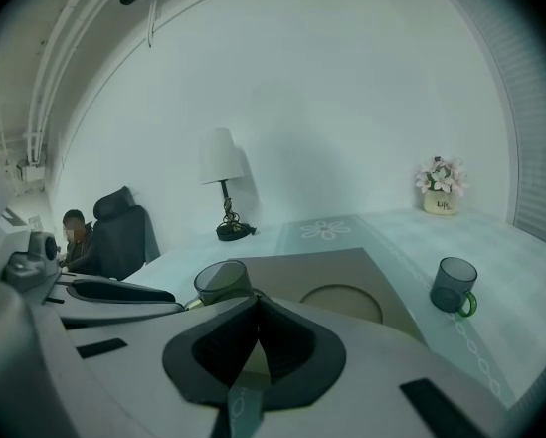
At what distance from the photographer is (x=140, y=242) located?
2.274 ft

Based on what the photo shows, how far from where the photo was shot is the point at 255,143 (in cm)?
53.3

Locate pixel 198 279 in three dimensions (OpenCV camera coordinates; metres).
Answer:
(-0.077, 0.062, 0.137)

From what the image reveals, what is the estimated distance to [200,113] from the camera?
1.727 feet

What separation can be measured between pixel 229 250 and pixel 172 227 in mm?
494

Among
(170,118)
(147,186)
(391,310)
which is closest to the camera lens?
(391,310)

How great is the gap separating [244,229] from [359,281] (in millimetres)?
428

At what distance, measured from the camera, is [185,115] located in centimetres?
53.7

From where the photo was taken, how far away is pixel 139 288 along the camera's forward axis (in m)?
0.10

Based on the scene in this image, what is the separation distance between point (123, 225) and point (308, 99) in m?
1.15

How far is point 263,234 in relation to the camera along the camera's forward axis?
513mm

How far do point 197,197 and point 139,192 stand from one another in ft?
1.49

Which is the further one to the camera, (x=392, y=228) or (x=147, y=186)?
(x=147, y=186)

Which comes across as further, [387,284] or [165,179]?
[165,179]

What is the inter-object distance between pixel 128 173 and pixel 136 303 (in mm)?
1061

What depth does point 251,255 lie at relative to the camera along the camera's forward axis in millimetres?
374

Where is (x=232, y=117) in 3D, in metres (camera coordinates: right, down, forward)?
(-0.154, -0.398, 0.515)

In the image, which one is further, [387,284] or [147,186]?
[147,186]

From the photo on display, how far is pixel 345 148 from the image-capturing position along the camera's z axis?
0.48m

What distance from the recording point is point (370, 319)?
0.344 feet

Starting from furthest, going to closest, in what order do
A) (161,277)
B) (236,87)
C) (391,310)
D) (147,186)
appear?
(147,186) > (236,87) > (161,277) > (391,310)

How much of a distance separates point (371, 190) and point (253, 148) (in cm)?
46.6

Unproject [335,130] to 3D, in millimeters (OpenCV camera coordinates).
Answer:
(222, -308, 471)
